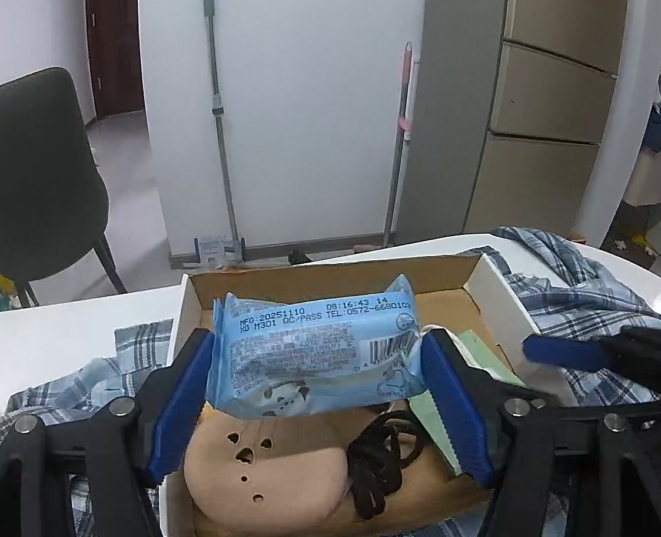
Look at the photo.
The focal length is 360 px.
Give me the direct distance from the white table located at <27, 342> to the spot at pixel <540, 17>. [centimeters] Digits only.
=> 114.5
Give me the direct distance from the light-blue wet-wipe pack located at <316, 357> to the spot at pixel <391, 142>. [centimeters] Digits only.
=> 135.4
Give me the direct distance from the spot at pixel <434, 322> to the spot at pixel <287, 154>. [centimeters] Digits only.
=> 110.9
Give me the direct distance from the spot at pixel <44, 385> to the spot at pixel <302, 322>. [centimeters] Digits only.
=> 24.3
